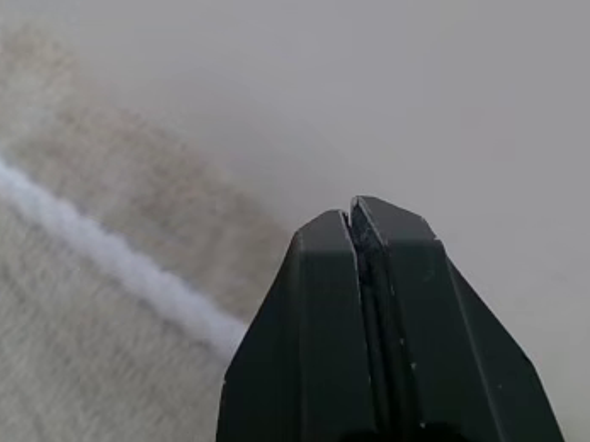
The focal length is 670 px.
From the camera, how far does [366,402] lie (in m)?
0.061

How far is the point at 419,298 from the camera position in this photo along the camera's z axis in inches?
2.73

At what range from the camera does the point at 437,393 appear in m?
0.061

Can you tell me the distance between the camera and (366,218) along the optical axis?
85mm

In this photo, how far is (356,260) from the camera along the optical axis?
0.249ft

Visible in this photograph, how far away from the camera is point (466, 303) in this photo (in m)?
0.071
